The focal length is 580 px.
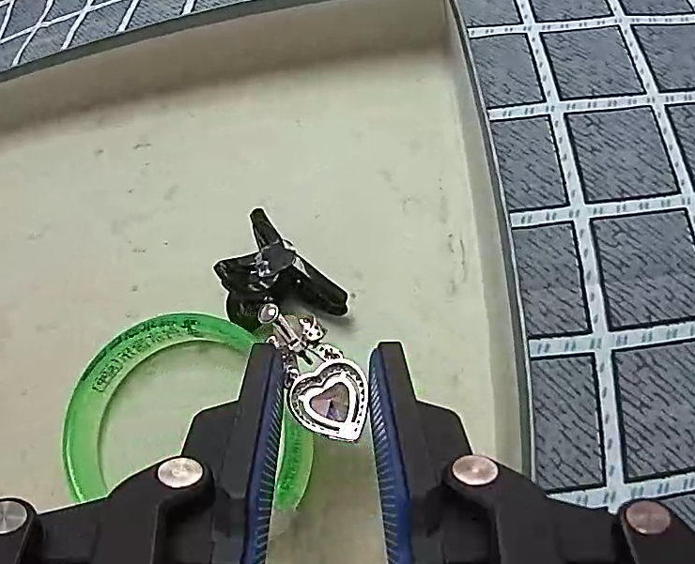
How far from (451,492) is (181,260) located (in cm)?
13.6

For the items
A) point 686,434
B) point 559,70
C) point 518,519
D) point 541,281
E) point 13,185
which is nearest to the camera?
point 518,519

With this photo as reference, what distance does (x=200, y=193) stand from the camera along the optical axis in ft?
0.655

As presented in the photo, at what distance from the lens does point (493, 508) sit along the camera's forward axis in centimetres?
7.4

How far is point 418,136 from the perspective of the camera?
0.191 m

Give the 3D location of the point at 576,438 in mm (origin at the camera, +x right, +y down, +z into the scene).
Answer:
(60, 42, 141)

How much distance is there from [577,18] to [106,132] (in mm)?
202

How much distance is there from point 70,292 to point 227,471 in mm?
139

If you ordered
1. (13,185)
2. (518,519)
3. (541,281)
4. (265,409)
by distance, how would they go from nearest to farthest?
(518,519) → (265,409) → (541,281) → (13,185)

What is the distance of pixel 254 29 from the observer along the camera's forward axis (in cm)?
20.0

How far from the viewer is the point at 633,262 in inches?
6.20

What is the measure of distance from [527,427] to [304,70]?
0.157 m

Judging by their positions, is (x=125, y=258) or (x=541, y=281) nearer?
(x=541, y=281)

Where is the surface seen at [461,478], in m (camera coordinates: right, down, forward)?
(0.017, 0.029, 0.080)

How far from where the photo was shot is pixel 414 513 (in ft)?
0.252

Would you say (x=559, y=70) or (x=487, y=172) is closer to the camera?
(x=487, y=172)

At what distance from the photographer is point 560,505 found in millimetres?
77

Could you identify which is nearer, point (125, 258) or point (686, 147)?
point (686, 147)

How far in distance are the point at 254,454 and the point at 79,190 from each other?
17.0cm

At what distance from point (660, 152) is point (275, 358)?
0.143m

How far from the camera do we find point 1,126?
0.239 metres

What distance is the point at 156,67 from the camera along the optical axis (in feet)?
0.703

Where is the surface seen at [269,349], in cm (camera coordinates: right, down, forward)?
(-1.6, 1.4, 11.7)
